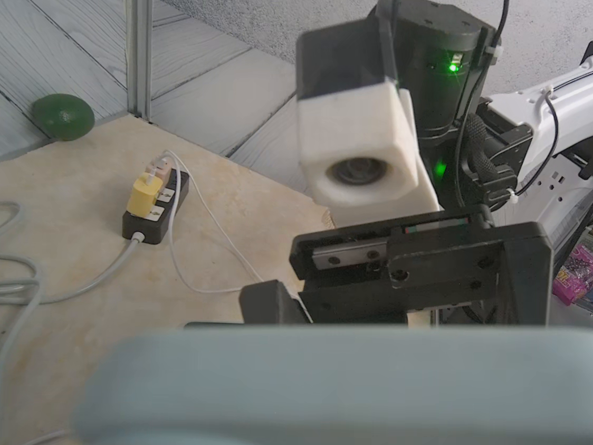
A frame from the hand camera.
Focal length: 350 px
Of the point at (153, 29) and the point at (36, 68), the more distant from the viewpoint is the point at (153, 29).
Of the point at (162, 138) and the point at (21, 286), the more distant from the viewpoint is the point at (162, 138).
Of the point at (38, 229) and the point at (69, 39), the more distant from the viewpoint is the point at (69, 39).
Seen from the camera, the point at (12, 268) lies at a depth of 0.487 metres.
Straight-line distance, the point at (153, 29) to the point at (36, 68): 0.222 metres.
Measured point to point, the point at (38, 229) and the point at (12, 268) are 0.066 metres apart.
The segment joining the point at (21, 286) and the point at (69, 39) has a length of 0.405 metres.
